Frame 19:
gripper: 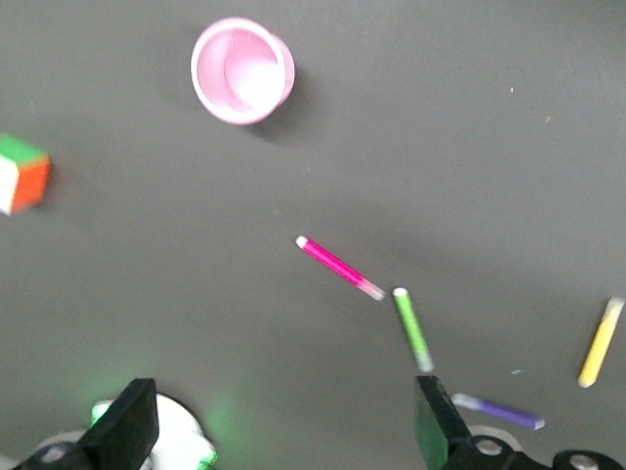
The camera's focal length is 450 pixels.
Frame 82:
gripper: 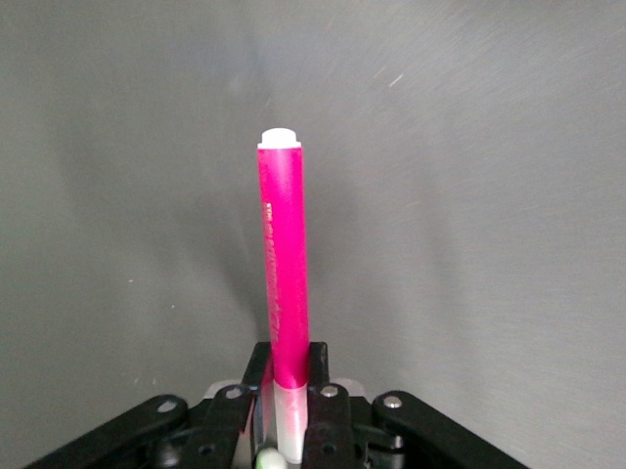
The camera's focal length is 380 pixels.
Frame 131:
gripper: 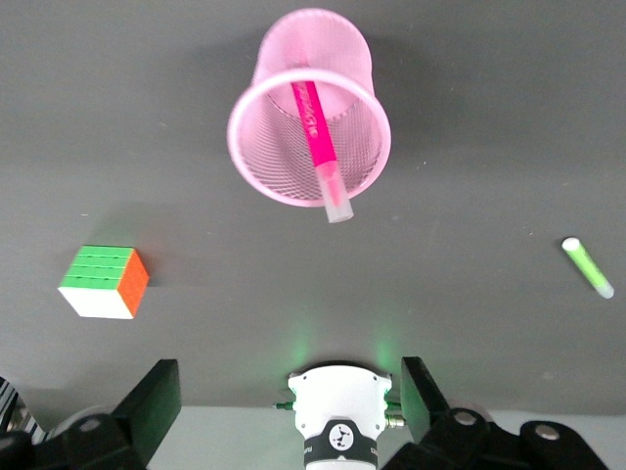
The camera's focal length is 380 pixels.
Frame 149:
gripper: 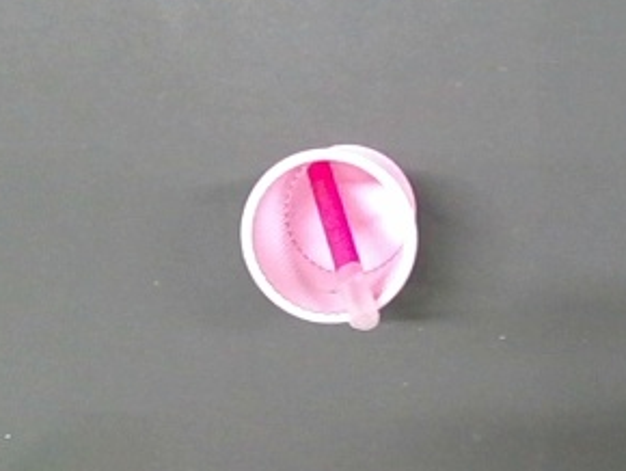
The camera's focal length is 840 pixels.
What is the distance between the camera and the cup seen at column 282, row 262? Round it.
0.49 meters or so.
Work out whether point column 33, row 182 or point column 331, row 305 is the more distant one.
Point column 33, row 182 is farther.
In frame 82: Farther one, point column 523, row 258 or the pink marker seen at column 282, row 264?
Point column 523, row 258.
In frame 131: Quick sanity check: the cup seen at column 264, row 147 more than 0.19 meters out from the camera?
Yes.
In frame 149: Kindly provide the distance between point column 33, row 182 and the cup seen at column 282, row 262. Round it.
~0.18 meters
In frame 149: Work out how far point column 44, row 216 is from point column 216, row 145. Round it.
Approximately 0.12 meters.
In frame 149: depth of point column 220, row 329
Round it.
Maybe 0.56 meters.
